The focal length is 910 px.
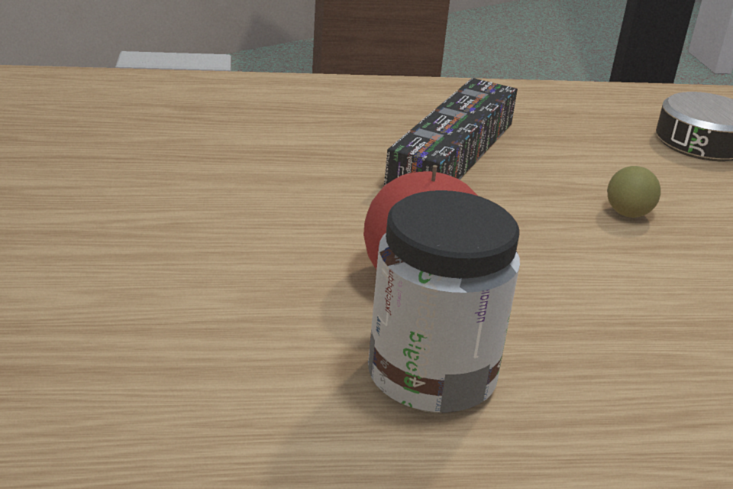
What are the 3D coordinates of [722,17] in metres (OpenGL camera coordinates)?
(1.298, 0.825, -3.301)

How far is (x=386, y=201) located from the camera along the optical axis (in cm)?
56.3

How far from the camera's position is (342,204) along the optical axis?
688 millimetres

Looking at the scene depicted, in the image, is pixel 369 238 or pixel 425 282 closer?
pixel 425 282

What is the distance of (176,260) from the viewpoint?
1.984 feet

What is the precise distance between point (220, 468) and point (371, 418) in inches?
3.40

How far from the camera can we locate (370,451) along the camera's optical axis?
46.6 cm

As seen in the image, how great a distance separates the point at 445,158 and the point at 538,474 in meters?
0.290

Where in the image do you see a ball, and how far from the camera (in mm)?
(634,191), 679 mm

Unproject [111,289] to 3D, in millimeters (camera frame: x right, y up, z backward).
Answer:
(-161, -28, -571)

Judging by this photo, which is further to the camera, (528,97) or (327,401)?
(528,97)

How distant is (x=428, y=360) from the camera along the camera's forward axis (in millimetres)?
469

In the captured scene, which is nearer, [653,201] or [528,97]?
[653,201]

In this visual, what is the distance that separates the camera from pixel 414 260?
17.65 inches

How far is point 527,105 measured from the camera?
888 millimetres

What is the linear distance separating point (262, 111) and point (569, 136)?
0.925 ft

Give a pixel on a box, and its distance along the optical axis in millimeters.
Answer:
[454, 131], 729 millimeters

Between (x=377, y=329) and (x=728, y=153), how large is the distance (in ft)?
1.508

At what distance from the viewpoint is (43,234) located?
620mm
